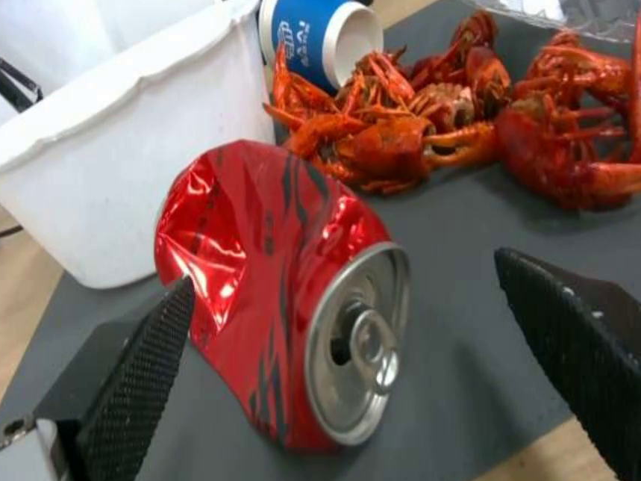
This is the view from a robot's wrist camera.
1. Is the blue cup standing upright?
No, it's on its side.
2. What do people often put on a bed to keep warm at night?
A blanket or duvet.
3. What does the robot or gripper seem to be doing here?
It seems to be reaching for an item on the table, perhaps to clear up after a meal.
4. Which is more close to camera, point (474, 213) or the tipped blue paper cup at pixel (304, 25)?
Point (474, 213)
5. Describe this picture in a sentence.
Two dark gripper fingers are held open around a crushed red can on a grey surface, with a white tub, a blue cup on its side and a pile of red crayfish behind it.
